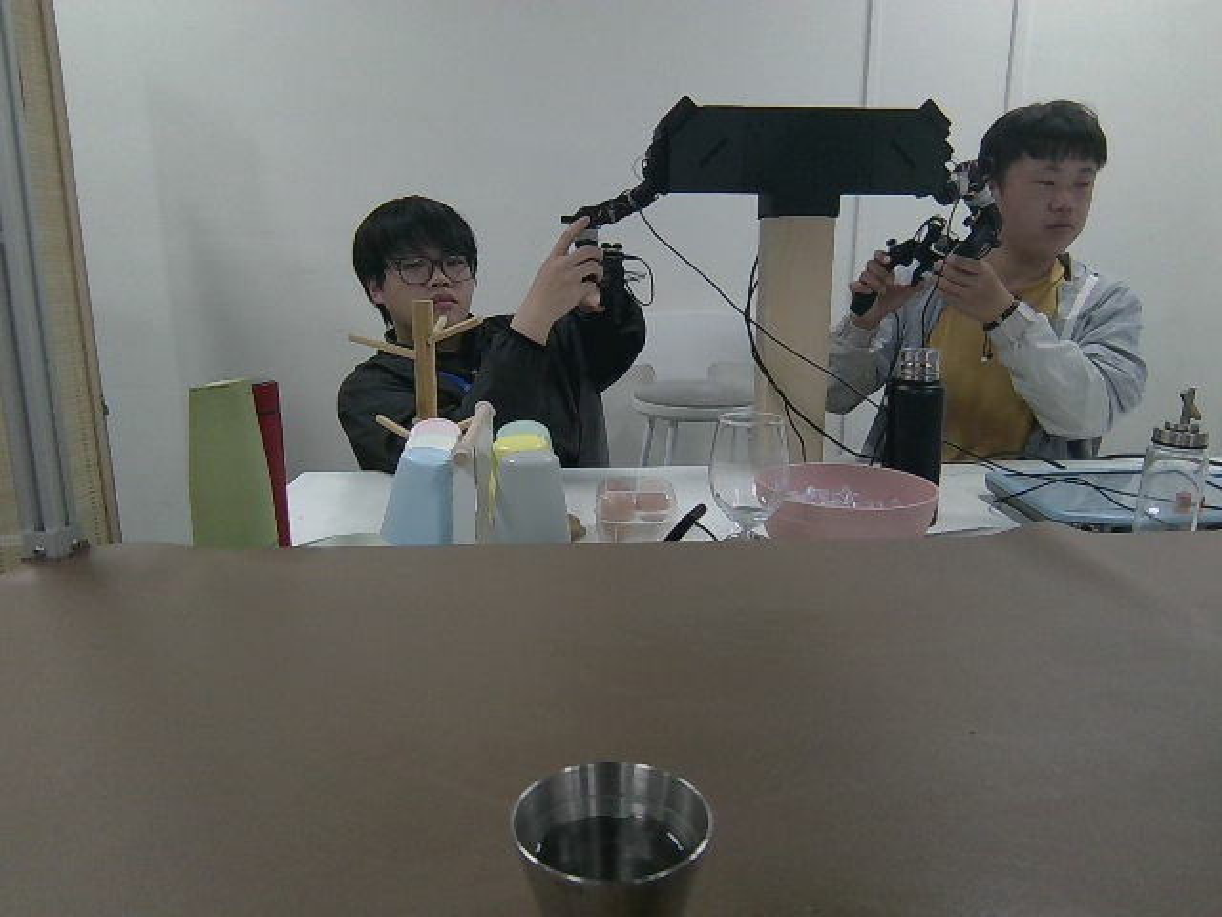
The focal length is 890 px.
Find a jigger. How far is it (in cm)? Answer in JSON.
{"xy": [613, 835], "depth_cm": 23.0}
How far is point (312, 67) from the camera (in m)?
2.369
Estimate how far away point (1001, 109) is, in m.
2.567
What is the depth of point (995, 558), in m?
0.724
